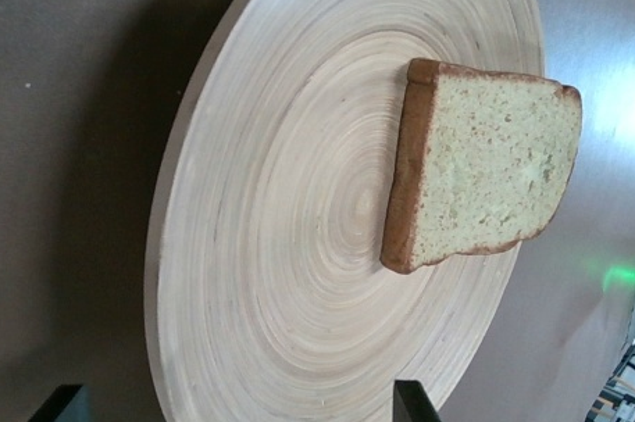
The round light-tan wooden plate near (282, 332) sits 0.254 m from the camera.
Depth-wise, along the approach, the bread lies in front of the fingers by 0.145 m.
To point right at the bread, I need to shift 0.128 m right and 0.073 m up.
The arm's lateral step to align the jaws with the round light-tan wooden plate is 0.013 m right.
